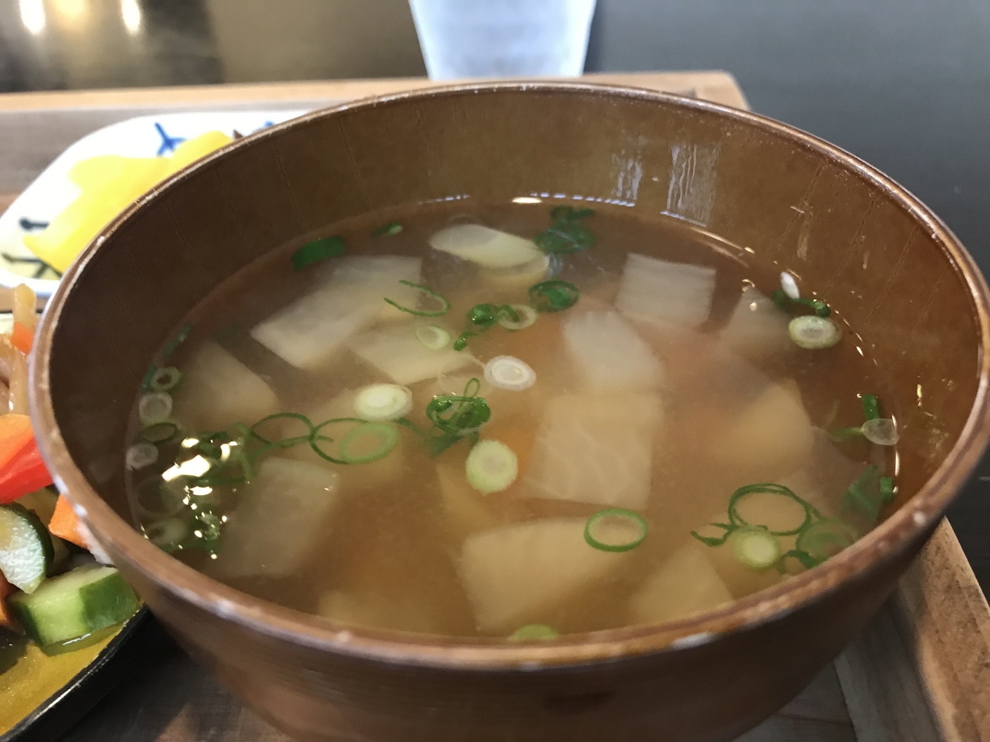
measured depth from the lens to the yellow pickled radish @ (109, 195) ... 18.4 cm.
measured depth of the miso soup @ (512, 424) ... 13.9 cm.
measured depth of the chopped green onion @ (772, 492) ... 12.9 cm.
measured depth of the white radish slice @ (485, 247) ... 16.8 cm.
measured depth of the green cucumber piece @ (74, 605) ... 12.9 cm.
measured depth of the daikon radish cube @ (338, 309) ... 15.8 cm.
